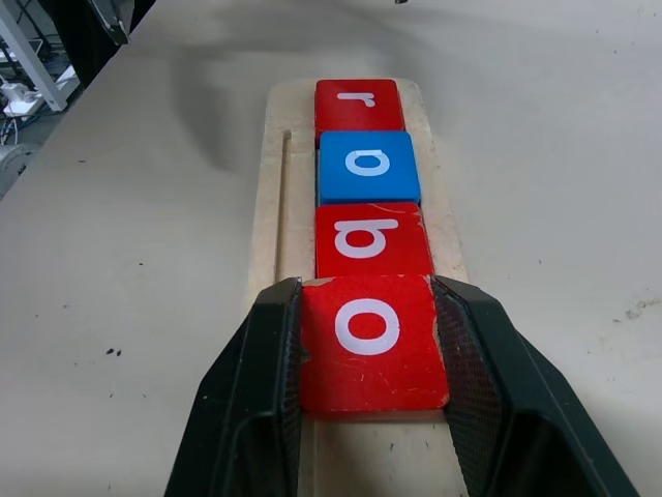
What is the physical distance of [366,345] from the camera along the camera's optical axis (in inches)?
3.38

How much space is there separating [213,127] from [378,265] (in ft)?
0.31

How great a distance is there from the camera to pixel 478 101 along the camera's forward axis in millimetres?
167

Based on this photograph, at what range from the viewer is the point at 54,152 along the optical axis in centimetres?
15.3

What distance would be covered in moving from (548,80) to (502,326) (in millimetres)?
152

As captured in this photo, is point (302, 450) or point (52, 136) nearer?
point (302, 450)

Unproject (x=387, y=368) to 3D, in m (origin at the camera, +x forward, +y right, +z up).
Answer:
(0.082, 0.012, -0.024)

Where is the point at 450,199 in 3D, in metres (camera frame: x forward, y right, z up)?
(0.135, 0.041, 0.016)

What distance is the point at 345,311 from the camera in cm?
9.1

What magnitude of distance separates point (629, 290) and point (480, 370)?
0.264 feet

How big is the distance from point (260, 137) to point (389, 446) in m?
0.11

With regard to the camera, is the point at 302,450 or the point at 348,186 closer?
the point at 302,450

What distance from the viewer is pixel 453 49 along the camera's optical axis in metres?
0.19

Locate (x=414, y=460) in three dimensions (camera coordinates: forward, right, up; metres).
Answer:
(0.087, 0.019, -0.046)

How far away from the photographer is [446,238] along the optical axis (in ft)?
0.39

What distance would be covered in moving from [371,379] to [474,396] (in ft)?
0.07

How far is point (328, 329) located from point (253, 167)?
0.08 meters

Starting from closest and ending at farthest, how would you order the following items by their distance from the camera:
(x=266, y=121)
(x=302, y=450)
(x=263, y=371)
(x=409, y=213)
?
(x=263, y=371) → (x=302, y=450) → (x=409, y=213) → (x=266, y=121)

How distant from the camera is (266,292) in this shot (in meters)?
0.09

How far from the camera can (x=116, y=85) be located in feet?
0.58

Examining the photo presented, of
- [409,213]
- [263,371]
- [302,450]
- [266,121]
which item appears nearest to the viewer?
[263,371]

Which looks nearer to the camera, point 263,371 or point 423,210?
point 263,371

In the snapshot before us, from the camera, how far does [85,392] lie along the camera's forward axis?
101 mm
